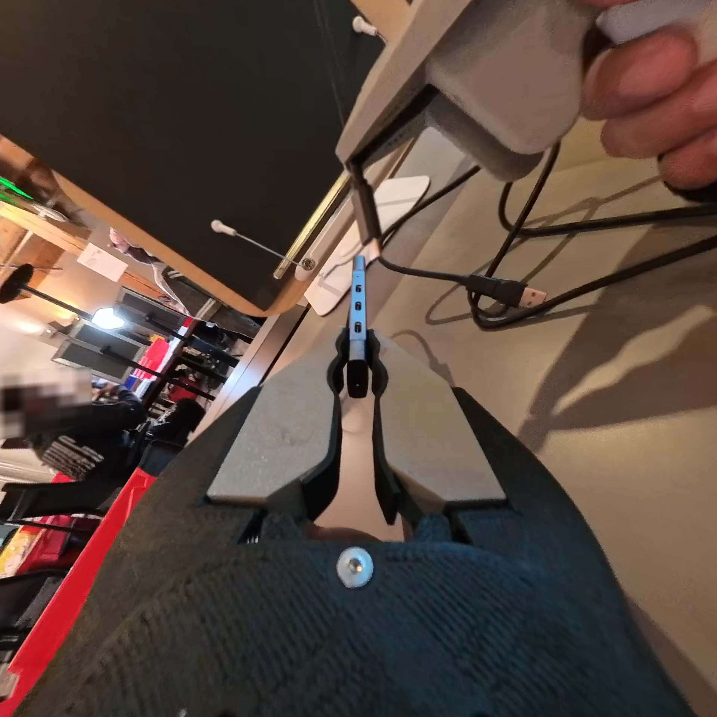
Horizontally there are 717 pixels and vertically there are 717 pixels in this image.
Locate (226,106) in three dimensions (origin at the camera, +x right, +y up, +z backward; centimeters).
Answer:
(-11.9, 22.7, -27.1)

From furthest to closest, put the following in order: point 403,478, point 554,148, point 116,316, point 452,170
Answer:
point 116,316 → point 452,170 → point 554,148 → point 403,478

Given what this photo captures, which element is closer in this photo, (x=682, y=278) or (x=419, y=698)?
(x=419, y=698)

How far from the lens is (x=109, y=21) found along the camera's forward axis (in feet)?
0.81

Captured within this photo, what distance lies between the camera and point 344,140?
4.54 inches

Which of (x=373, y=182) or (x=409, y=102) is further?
(x=373, y=182)

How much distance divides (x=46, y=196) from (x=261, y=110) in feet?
22.81

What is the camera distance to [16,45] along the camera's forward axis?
235 mm

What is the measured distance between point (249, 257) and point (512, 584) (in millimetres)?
311

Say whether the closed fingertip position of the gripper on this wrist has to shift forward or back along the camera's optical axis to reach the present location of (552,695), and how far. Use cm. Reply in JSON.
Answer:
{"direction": "back", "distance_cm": 11.5}

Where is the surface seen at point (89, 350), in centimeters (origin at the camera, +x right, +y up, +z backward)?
(-140.3, 4.4, -156.6)

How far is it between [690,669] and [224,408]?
554mm

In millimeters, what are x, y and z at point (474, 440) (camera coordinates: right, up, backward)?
(30, -21, -78)

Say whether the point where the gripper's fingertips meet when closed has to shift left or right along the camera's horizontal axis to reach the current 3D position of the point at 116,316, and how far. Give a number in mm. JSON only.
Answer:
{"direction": "left", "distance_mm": 1259}

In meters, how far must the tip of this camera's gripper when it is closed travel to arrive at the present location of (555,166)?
0.22

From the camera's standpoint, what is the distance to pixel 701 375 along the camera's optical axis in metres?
0.12

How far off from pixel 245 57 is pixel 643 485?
0.41 metres

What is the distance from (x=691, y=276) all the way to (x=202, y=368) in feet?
8.65

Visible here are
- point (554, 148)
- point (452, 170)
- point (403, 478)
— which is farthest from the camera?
point (452, 170)

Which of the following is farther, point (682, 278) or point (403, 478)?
point (682, 278)

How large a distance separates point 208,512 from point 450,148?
466mm

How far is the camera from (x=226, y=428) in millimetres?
80

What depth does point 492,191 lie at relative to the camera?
27.8cm

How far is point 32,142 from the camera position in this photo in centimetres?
24.5

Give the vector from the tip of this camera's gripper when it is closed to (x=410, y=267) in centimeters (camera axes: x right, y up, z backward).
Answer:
(5.5, 8.1, -16.3)

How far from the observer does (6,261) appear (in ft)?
15.70

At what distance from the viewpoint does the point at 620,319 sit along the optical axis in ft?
0.49
